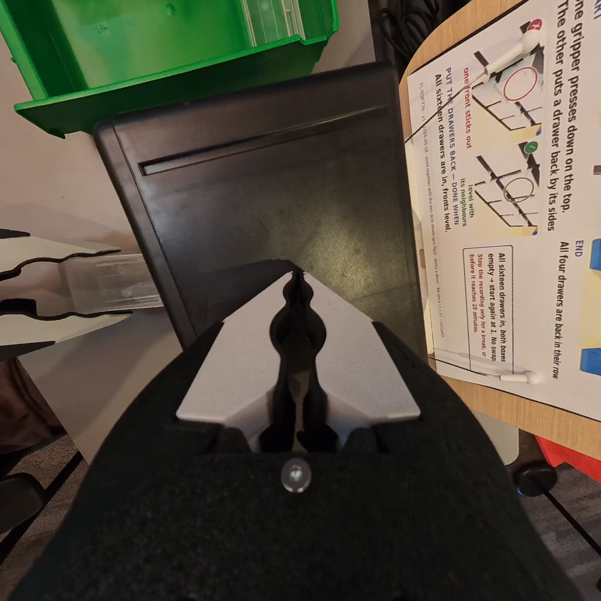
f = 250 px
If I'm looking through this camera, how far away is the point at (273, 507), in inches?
1.8 inches
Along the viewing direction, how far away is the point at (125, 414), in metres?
0.064 metres
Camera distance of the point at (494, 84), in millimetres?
170 millimetres
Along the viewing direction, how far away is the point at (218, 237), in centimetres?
14.2 centimetres
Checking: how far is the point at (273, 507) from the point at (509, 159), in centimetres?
24.3 centimetres
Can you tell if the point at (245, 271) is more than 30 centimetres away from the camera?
Nope
